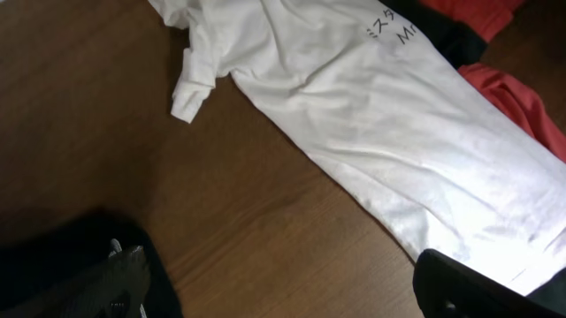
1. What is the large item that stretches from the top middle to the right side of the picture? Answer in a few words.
a white shirt
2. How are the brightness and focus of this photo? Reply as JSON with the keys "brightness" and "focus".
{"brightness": "somewhat dim, darker at the left", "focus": "slightly soft"}
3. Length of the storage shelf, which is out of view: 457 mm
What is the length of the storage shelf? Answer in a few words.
457 mm
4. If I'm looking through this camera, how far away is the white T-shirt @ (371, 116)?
0.301 m
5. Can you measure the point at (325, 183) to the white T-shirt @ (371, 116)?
0.087 m
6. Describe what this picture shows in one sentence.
A white shirt with dark lettering lies on a brown wooden surface, with red and black fabric beside it and more dark fabric at the lower left.
